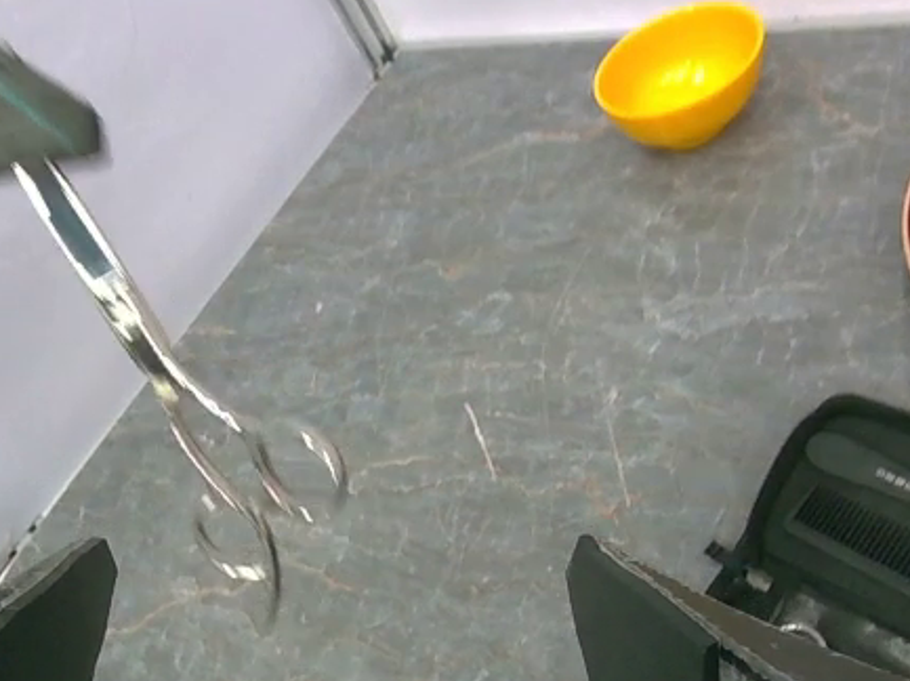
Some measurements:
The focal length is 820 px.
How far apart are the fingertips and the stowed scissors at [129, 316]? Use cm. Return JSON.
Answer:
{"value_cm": 10.7}
